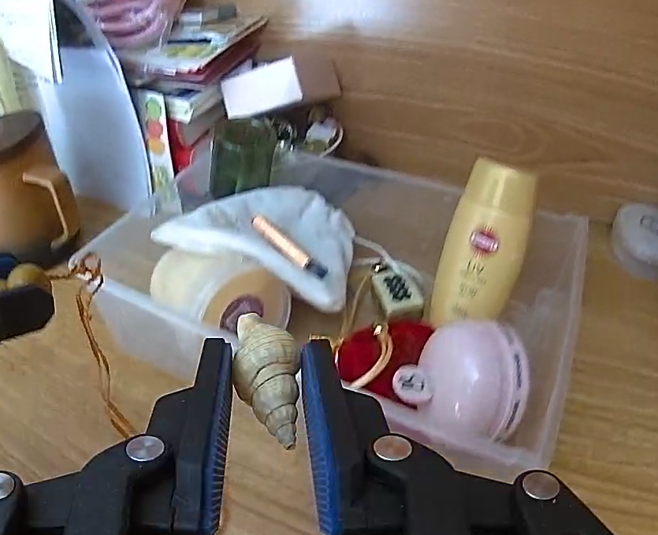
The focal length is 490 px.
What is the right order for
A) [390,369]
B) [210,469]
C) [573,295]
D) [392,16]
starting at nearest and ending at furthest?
[210,469]
[573,295]
[390,369]
[392,16]

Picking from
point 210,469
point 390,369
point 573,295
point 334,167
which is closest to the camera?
point 210,469

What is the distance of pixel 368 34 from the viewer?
0.366 m

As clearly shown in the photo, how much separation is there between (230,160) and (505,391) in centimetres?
21.1

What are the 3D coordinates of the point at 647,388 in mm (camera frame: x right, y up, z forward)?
(208, -80, 259)

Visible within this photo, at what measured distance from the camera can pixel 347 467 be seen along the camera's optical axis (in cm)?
7.6

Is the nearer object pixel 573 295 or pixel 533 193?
pixel 573 295

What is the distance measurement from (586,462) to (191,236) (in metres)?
0.256

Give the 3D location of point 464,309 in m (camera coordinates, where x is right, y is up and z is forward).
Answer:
(0.078, -0.024, 0.271)

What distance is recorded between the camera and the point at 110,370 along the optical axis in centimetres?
28.2

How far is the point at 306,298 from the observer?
25.3 cm

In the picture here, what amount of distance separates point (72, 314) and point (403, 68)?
1.061ft

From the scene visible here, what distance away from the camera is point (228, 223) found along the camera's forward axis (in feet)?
0.913

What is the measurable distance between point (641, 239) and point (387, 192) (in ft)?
0.692

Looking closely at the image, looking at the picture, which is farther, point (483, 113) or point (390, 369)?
point (483, 113)

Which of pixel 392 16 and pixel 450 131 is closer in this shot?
pixel 392 16

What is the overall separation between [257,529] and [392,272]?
0.179 metres

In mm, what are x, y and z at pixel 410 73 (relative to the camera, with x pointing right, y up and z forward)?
(71, 157, 375)

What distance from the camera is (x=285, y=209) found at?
31.9 cm

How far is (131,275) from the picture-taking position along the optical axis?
0.288 m

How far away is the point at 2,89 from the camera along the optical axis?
0.352 metres

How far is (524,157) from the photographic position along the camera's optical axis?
0.379 metres

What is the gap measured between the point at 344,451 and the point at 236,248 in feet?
0.607
